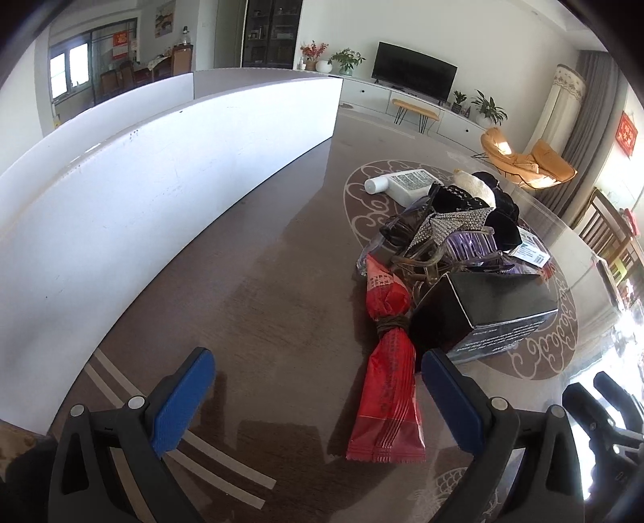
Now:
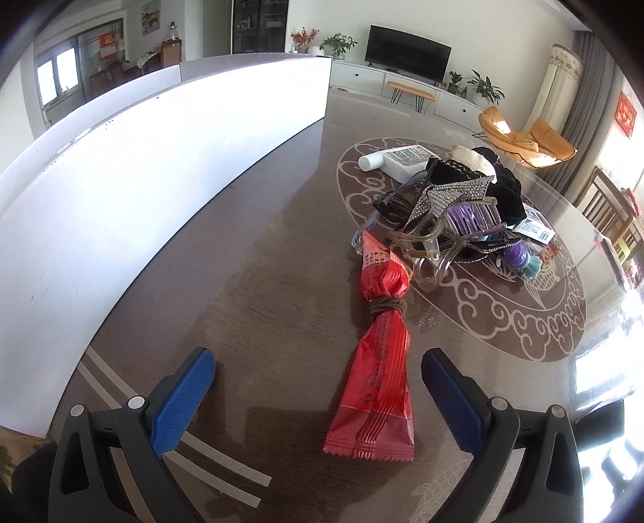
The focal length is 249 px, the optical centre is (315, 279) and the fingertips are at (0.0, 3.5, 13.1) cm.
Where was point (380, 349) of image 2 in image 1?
[390, 363]
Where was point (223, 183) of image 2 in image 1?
[235, 198]
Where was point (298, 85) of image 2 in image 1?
[309, 104]
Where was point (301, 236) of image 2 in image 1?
[308, 254]
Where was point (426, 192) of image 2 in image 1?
[429, 219]
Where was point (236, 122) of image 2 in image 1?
[252, 140]
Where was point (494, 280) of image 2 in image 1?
[488, 301]
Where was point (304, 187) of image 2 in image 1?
[309, 205]
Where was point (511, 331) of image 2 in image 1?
[503, 350]
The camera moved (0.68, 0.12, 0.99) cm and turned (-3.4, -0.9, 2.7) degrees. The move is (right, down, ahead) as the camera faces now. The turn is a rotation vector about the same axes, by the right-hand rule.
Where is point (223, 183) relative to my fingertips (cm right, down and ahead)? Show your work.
In image 1: (235, 198)
Lens distortion: too large to triangulate
Depth ≈ 19.1 cm
Right of the camera ≈ -7.8 cm
Down from the camera ≈ -8.3 cm
From the fingertips = (right, down, depth) - fingertips = (-7.8, -8.3, 19.1) - (0.0, 3.5, 13.1) = (-7.8, -11.8, 6.0) cm
Between the fingers? no
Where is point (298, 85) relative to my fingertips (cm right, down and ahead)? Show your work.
In image 1: (309, 104)
Lens distortion: too large to triangulate
Depth ≈ 21.2 cm
Right of the camera ≈ -1.9 cm
Down from the camera ≈ -21.5 cm
From the fingertips = (right, down, depth) - fingertips = (-1.9, -21.5, 21.2) - (0.0, 3.5, 13.1) = (-1.9, -25.0, 8.1) cm
Between the fingers? no
